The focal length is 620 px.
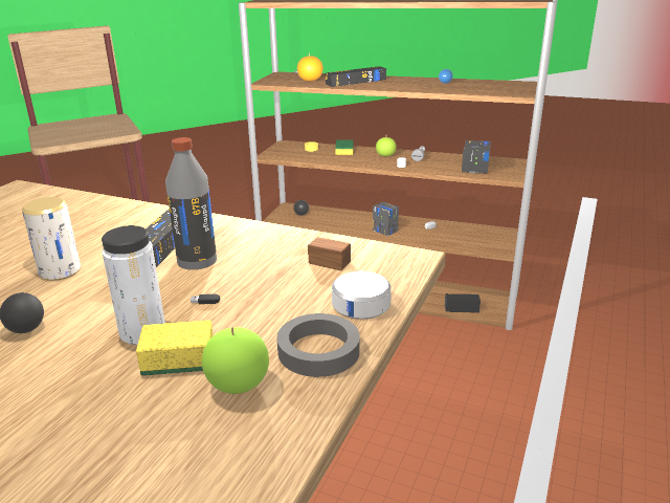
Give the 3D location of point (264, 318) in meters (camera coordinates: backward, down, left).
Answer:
(-0.882, 0.095, 0.101)

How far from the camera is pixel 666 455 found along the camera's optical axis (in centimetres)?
157.4

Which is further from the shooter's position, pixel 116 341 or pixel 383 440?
pixel 383 440

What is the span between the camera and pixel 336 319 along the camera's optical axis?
32.83 inches

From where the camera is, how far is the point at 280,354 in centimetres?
78.5

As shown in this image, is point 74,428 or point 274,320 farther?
point 274,320

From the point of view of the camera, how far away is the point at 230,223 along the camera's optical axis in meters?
1.18

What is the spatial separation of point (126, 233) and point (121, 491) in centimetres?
32.0

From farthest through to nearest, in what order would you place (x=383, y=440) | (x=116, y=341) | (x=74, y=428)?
1. (x=383, y=440)
2. (x=116, y=341)
3. (x=74, y=428)

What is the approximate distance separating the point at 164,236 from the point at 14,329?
0.956ft

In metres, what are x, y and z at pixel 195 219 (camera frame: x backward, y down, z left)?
(-0.975, -0.051, 0.222)

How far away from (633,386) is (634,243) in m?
0.98

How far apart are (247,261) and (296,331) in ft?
0.82

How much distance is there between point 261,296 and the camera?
0.94m

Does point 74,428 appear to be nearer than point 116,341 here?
Yes

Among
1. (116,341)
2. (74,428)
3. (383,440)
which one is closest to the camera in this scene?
(74,428)

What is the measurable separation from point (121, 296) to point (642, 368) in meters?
1.64

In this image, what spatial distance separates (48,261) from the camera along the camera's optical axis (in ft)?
3.17

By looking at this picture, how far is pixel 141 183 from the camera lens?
104.73 inches

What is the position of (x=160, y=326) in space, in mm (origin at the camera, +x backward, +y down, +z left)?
(-795, 97, 226)

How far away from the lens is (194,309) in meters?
0.90

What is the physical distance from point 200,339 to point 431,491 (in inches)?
36.44

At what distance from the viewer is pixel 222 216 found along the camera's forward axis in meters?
1.21
